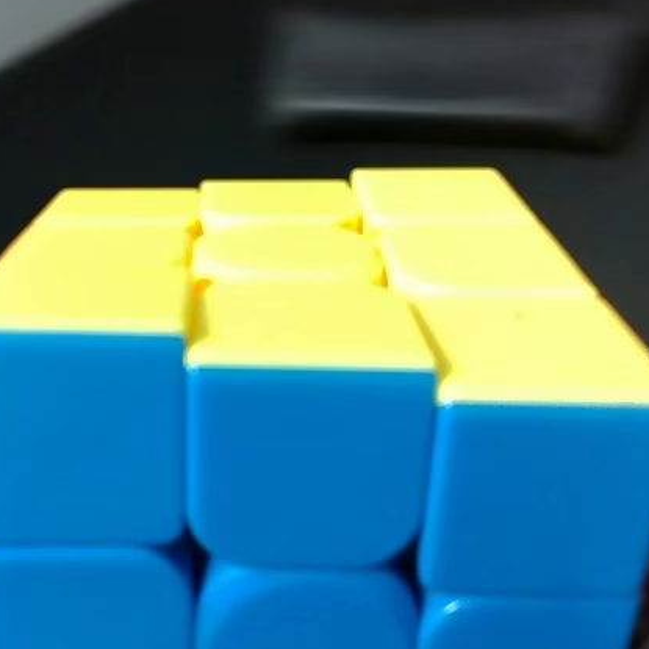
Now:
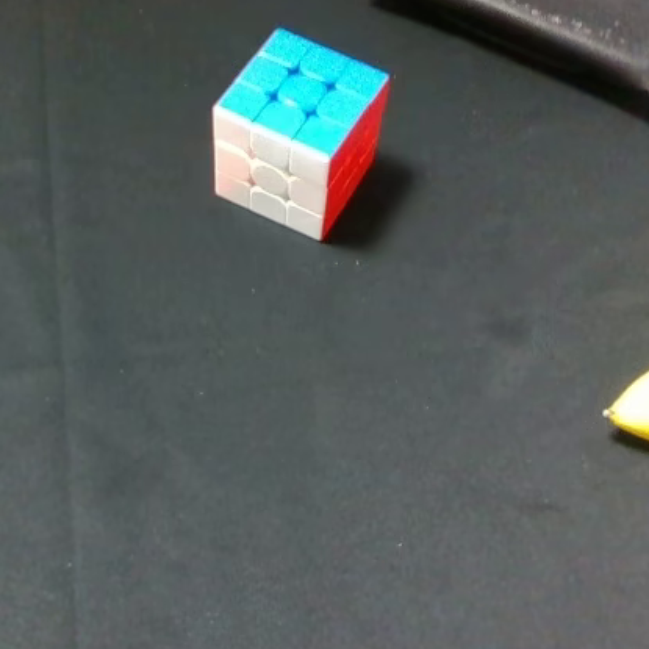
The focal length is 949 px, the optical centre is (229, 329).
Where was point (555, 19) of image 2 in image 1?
[507, 101]
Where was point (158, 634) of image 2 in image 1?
out of view
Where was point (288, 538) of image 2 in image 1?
out of view
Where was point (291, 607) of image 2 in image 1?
out of view
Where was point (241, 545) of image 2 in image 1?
out of view
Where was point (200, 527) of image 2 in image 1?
out of view
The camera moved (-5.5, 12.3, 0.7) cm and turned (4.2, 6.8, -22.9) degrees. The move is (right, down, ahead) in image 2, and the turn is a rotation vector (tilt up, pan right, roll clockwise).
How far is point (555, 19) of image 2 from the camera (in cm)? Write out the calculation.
Same point in image 1: (507, 101)
Lens distortion: small
With the camera's turn undone = (507, 101) rotated by (-4.2, -6.8, 22.9) degrees = (439, 276)
Disparity in y = 276 - 19 = 257 px
Pixels from centre = 276 - 329 = -53 px
Depth = (focal length * move down - pixels from centre * move ahead) / disparity = (949 * 12.3 - (-53) * 0.7) / 257 = (11672.7 - (-37.1)) / 257 = 11709.8 / 257 = 45.6 cm
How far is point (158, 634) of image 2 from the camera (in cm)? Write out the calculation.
Same point in image 1: out of view, so can't triangulate
Estimated depth: about 33.5 cm
